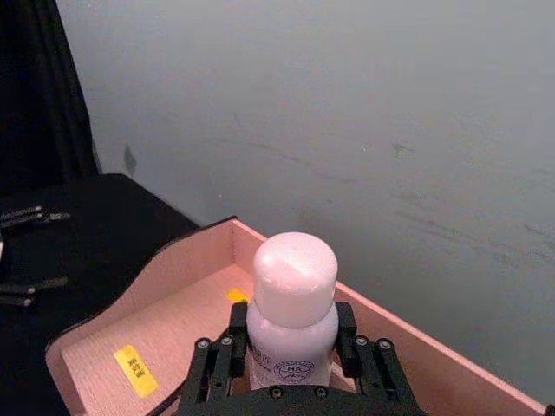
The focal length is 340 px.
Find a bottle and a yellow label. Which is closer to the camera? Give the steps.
Bottle: pixel (291, 314), depth ≈ 13.0 cm
Yellow label: pixel (133, 367), depth ≈ 25.4 cm
Compare the depths: 13.0 < 25.4
Closer: bottle
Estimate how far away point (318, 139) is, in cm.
35.3
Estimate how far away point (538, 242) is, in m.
0.240
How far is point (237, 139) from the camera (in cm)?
45.1
